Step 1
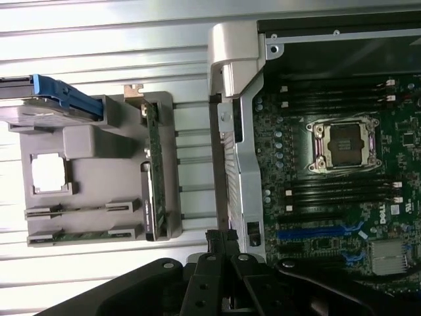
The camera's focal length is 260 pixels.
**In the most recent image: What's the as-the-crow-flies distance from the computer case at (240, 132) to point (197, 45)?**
21.0 cm.

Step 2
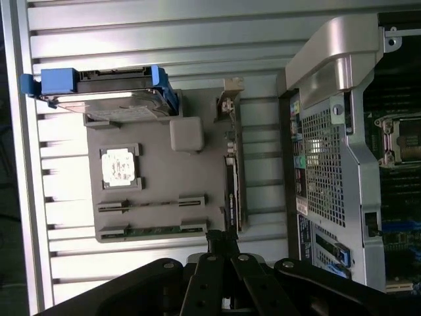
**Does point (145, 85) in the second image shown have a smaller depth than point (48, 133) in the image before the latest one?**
Yes.

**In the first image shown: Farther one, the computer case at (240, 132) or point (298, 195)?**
Point (298, 195).

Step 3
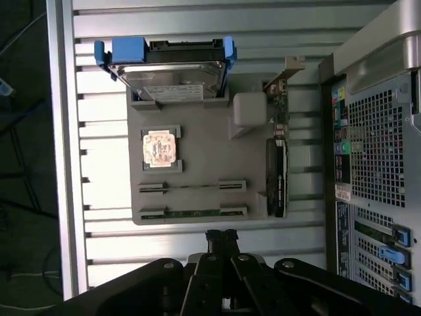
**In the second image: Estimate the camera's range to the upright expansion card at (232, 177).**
29.0 cm.

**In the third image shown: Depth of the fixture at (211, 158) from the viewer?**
36.1 cm.

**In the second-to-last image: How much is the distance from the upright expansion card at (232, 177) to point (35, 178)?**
28.7 cm.

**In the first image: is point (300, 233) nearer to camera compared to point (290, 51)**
No.

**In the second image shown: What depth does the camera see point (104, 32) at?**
36.7 cm.

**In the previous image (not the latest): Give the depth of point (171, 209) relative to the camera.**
36.2 cm.

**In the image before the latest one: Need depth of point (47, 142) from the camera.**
37.2 cm.

